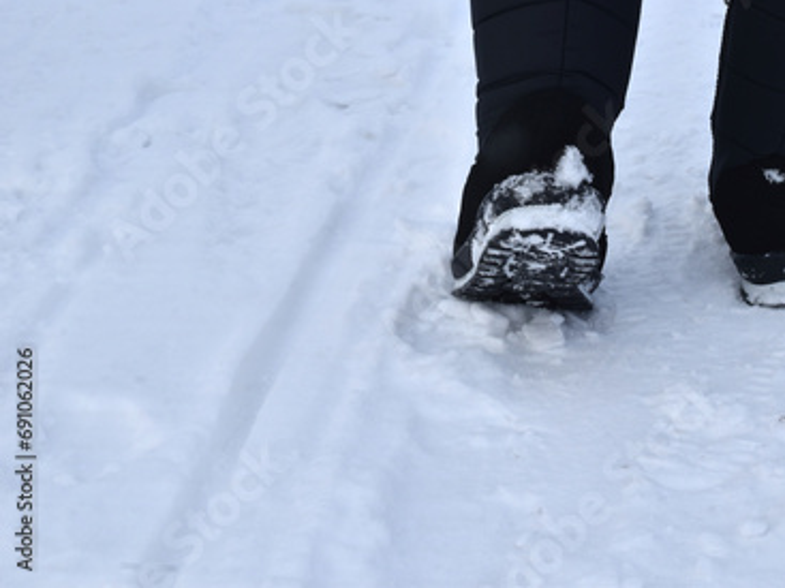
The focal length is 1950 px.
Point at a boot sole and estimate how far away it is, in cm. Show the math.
Pixel: (535, 270)
Edge pixels: (458, 281), (599, 266)
Span in pixels = √((599 - 458)² + (281 - 266)²) = 142 px
Real span ≈ 10.1 cm
Distance = focal length × real span / span in pixels = 1950 × 10.1 / 142 = 138.7 cm
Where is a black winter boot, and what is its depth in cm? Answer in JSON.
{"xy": [546, 93], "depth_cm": 139.8}
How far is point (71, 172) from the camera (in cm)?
164.7
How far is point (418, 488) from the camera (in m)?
1.306
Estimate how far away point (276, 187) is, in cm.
165.2
